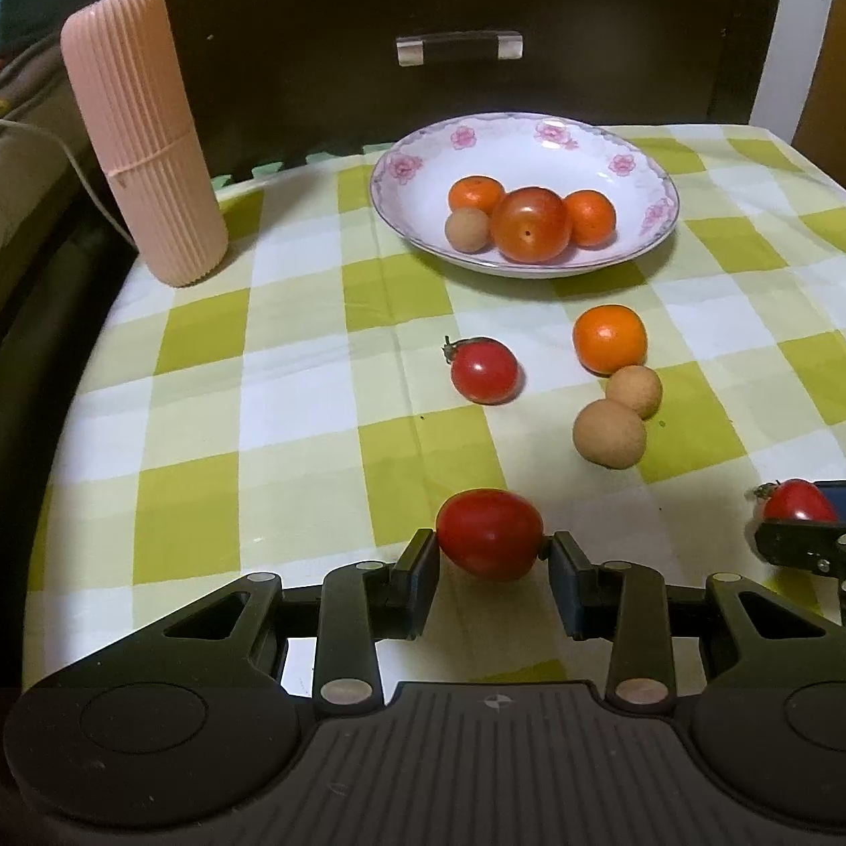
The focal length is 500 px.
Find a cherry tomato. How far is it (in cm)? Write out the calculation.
Pixel: (483, 371)
Opposite edges: (450, 371), (522, 371)
Size in the image = 522 - 450 = 72 px
Real size ≈ 3.1 cm
Depth = focal length · real size / size in the image = 500 · 3.1 / 72 = 21.5 cm
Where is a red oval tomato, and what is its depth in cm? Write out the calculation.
Pixel: (489, 534)
Opposite edges: (441, 507), (537, 557)
Size in the image = √((537 - 441)² + (557 - 507)²) = 108 px
Real size ≈ 3.3 cm
Depth = focal length · real size / size in the image = 500 · 3.3 / 108 = 15.3 cm
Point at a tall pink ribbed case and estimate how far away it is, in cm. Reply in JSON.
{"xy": [143, 135], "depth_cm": 17.2}
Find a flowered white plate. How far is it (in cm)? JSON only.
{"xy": [391, 175], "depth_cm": 27.7}
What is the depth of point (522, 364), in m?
0.237
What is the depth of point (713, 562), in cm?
18.5
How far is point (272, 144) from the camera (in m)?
0.325
